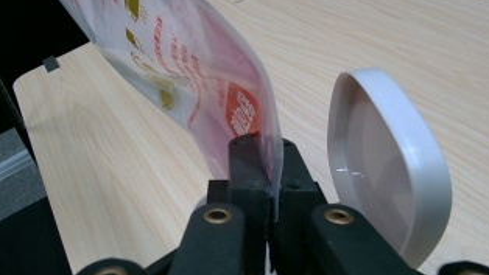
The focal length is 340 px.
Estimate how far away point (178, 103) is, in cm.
17.8
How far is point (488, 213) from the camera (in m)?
0.26
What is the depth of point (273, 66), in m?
0.43
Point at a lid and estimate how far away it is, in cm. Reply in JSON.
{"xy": [415, 208], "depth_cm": 10.0}
